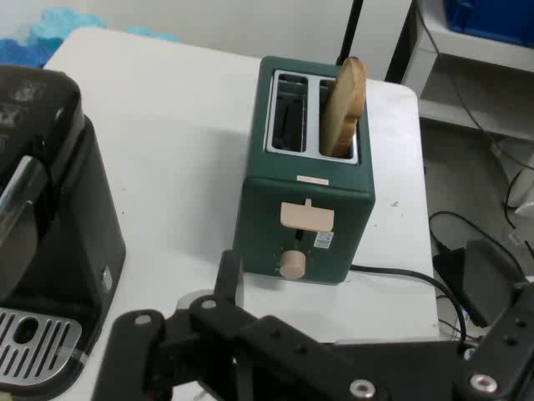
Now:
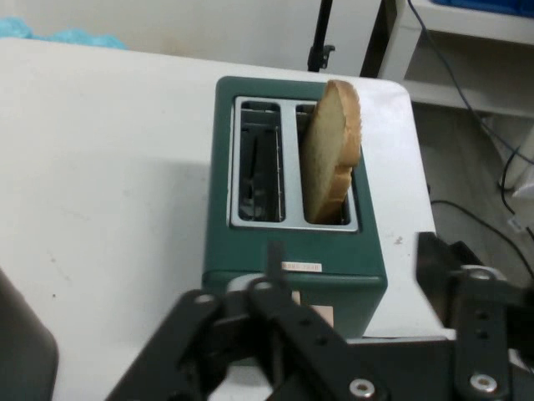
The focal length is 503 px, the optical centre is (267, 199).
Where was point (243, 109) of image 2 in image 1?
[279, 80]
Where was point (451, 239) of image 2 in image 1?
[455, 245]
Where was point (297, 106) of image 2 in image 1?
[321, 80]
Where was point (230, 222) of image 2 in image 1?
[265, 149]
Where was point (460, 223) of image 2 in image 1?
[464, 233]
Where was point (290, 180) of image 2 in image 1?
[311, 128]
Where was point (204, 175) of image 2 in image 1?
[243, 141]
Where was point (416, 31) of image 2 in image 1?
[432, 54]
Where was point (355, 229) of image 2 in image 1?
[356, 162]
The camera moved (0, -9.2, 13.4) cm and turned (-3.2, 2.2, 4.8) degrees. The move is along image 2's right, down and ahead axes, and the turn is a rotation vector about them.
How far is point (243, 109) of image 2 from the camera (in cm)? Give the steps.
In image 1: (279, 80)
Lens distortion: small
With the camera's turn undone = (279, 80) rotated by (3.2, -2.2, -4.8) degrees = (248, 50)
Parallax in y = 50 − 109 = -59 px
Pixels from centre = 50 − 199 = -149 px
Depth = (focal length × move down − pixels from centre × move ahead) ÷ parallax = (503 × (-9.2) − (-149) × 13.4) ÷ (-59) = (-4627.6 − (-1996.6)) ÷ (-59) = -2631 ÷ (-59) = 44.6 cm
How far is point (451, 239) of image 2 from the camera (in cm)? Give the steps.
In image 1: (455, 245)
Lens distortion: small
With the camera's turn undone = (455, 245) rotated by (3.2, -2.2, -4.8) degrees = (435, 202)
Parallax in y = 202 − 239 = -37 px
Pixels from centre = 202 − 199 = 3 px
Depth = (focal length × move down − pixels from centre × move ahead) ÷ parallax = (503 × (-9.2) − 3 × 13.4) ÷ (-37) = (-4627.6 − 40.2) ÷ (-37) = -4667.8 ÷ (-37) = 126.2 cm
